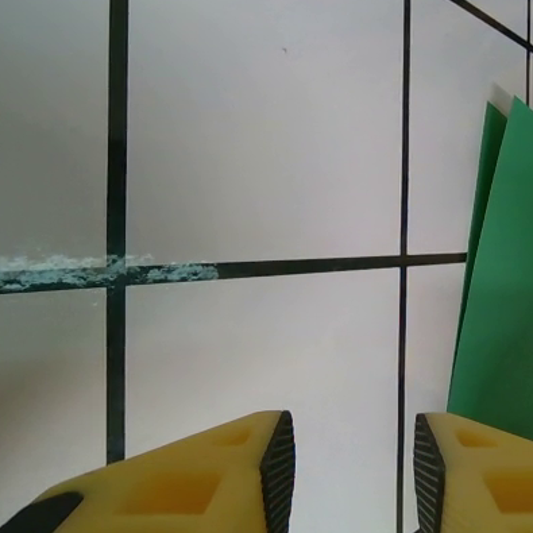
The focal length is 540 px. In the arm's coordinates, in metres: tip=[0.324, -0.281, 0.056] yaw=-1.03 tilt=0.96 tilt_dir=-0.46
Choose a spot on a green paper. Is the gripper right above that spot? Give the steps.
Green paper: at (521, 231)
Spot straight below the gripper: (200, 389)
Gap right in the picture ≈ 0.171 m
Gap up in the picture ≈ 0.040 m
Picture right, in the arm's axes = (cos(yaw), sin(yaw)) = (cos(-1.03), sin(-1.03)) = (0.515, -0.857)
Picture up, in the arm's axes = (-sin(yaw), cos(yaw)) = (0.857, 0.515)
Move = gap right · picture right + gap up · picture up = 0.171 · (0.515, -0.857) + 0.040 · (0.857, 0.515) = (0.122, -0.126) m
Goal = tip + move = (0.324, -0.281) + (0.122, -0.126) = (0.446, -0.407) m
Length of the move = √(0.122² + (-0.126)²) = 0.175 m
Lined up (within 0.02 m)? 0.175 ≥ 0.02, so no
